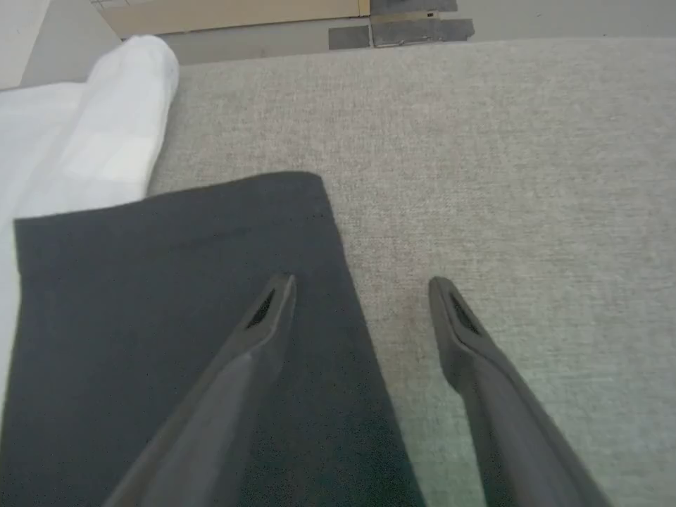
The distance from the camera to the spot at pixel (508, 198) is 14.0 centimeters.
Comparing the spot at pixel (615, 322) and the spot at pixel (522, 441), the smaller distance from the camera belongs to the spot at pixel (522, 441).
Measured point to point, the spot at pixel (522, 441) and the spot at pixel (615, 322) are 9.1 centimeters apart.
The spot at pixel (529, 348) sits 11.9 centimeters from the camera.
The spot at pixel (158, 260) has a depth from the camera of 13.2 centimeters.
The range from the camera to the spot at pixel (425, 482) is 11.2 centimeters.
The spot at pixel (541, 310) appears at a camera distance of 12.4 centimeters.
